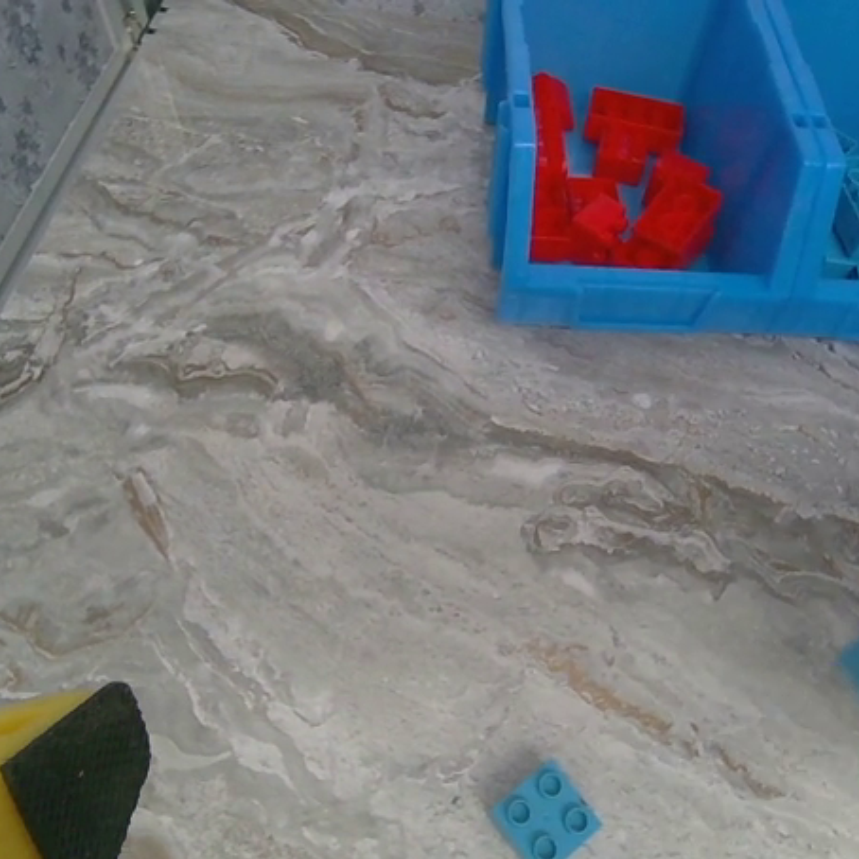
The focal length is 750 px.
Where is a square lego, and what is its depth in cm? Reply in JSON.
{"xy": [545, 820], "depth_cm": 28.8}
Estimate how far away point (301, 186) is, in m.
0.47
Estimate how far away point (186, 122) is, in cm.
49.4
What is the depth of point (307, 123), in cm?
50.3
